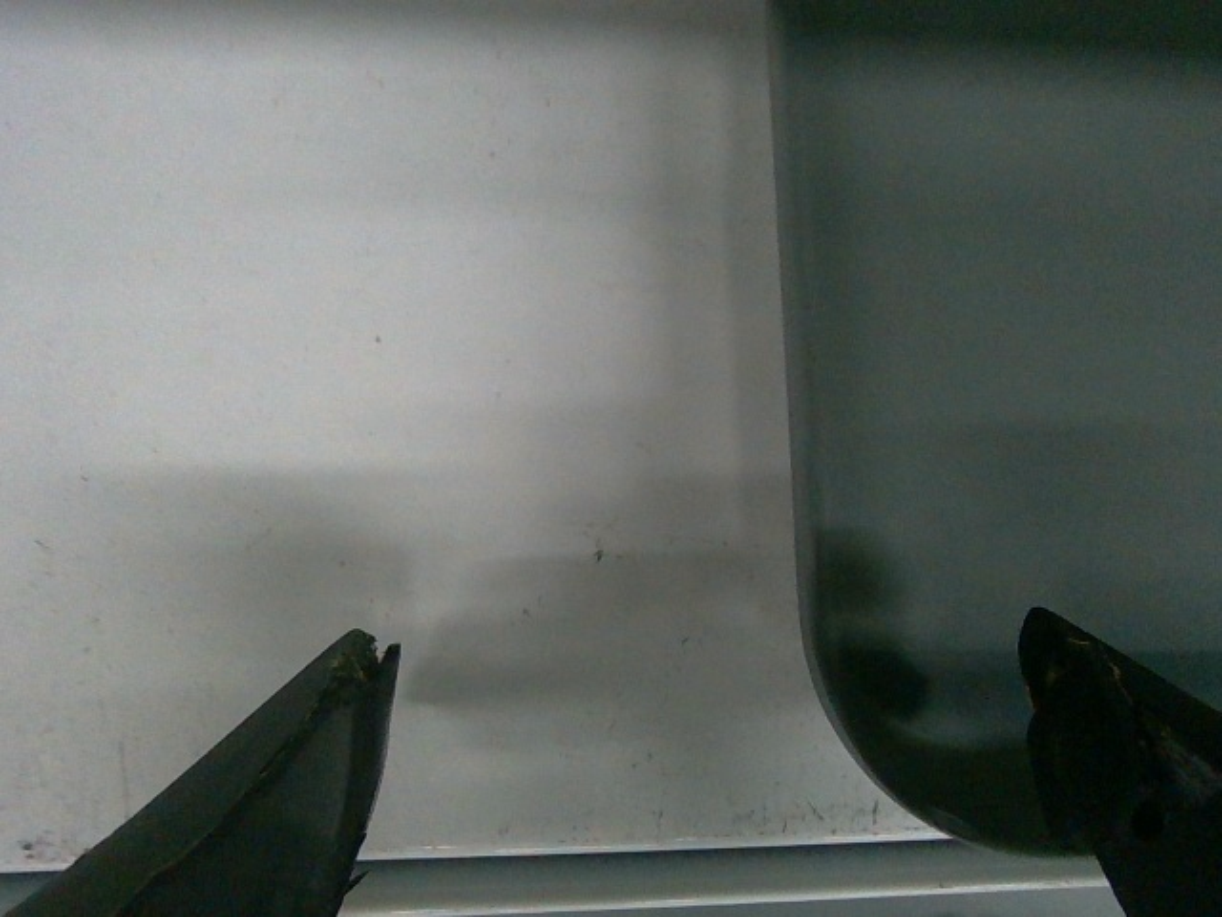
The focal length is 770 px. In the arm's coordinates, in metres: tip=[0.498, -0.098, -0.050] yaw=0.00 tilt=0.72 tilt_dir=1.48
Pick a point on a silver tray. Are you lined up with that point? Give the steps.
Silver tray: at (993, 383)
Where the gripper would land if it went straight down: (679, 642)
Offset right in the image ≈ 0.050 m
Offset up in the image ≈ 0.039 m
Image right, in the arm's axes = (cos(yaw), sin(yaw)) = (cos(0.00), sin(0.00)) = (1.000, 0.000)
Image up, in the arm's axes = (-sin(yaw), cos(yaw)) = (0.000, 1.000)
Move = offset right · image right + offset up · image up = 0.050 · (1.000, 0.000) + 0.039 · (0.000, 1.000) = (0.050, 0.039) m
Goal = tip + move = (0.498, -0.098) + (0.050, 0.039) = (0.548, -0.059) m
Length of the move = √(0.050² + 0.039²) = 0.063 m
Lined up (within 0.02 m)? 0.063 ≥ 0.02, so no
